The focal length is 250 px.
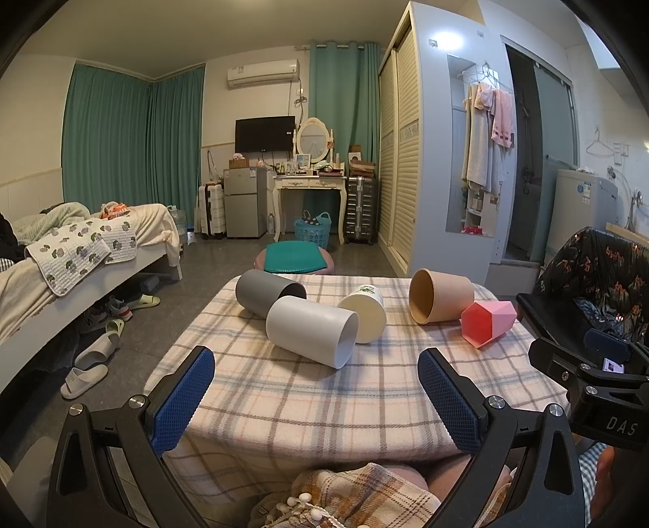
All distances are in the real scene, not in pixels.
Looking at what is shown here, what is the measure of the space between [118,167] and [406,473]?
11.951ft

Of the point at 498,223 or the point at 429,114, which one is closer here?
the point at 429,114

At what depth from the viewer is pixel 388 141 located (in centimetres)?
207.2

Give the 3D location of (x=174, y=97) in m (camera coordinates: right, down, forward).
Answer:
(-1.979, -2.550, 2.401)

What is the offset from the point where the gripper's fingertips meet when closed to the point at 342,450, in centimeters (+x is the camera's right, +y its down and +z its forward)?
(2.5, 12.1, 5.7)

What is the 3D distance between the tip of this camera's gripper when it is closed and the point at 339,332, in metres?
0.133

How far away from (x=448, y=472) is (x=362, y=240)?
254.8 cm

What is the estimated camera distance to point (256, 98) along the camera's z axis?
7.856ft

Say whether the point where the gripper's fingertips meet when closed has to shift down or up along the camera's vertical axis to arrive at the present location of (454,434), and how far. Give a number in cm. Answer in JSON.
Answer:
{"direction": "down", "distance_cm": 2.1}

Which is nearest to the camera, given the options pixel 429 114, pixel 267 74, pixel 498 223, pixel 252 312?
pixel 252 312

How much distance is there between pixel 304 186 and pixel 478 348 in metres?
2.356

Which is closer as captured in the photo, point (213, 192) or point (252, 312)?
point (252, 312)

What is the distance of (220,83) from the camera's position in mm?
2317

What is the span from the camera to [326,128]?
97.07 inches

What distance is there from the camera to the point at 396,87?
1614mm

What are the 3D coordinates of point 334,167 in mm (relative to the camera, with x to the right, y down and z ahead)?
(212, -1224, 2553)

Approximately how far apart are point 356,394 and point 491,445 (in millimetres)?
222

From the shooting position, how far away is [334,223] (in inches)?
107.46

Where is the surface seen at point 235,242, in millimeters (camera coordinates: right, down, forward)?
(-890, -403, 2662)

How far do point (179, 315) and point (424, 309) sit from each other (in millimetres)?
1312

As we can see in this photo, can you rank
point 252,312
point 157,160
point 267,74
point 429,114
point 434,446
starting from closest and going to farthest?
point 434,446, point 252,312, point 429,114, point 267,74, point 157,160

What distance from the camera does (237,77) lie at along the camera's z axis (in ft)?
7.102

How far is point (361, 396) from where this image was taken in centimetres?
24.7

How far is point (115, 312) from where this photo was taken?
1.109 metres

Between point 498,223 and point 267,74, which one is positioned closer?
point 498,223

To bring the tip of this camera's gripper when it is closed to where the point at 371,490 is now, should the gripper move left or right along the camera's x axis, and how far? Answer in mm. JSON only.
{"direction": "right", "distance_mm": 45}

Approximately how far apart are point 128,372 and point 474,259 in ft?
6.699
